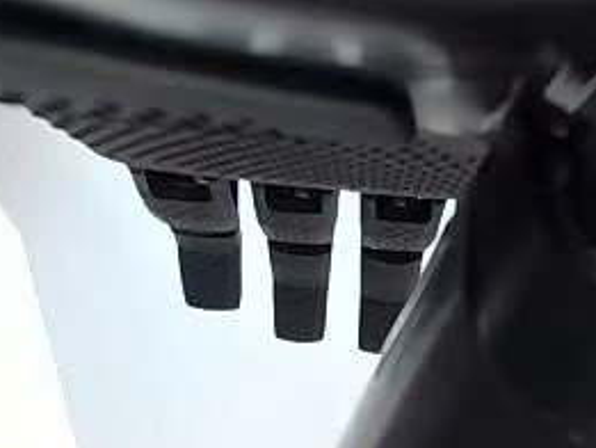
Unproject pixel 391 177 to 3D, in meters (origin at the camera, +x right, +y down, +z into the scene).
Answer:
(0.011, -0.006, 0.086)

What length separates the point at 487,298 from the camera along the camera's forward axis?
2.20 inches

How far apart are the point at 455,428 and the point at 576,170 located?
0.078 ft

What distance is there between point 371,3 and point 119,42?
20 millimetres

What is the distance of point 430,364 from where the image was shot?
0.191 feet

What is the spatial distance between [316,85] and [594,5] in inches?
0.90

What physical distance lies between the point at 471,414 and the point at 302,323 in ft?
0.418

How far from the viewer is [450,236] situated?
0.206 feet

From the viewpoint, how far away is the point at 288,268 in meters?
0.166

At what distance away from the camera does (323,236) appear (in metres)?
0.151

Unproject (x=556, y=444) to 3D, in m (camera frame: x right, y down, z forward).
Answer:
(0.021, 0.018, 0.054)

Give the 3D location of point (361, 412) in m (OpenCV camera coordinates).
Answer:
(0.006, 0.018, 0.067)

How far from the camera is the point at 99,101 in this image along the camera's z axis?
68 millimetres

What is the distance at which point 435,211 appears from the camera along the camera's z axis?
12.5 centimetres

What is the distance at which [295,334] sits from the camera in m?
0.188

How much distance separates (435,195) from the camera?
0.092 metres
